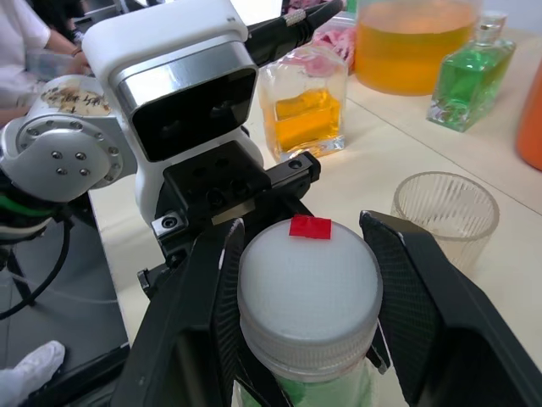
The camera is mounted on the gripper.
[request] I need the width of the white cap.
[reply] It's about 0.034m across.
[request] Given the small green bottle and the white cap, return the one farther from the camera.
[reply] The small green bottle.
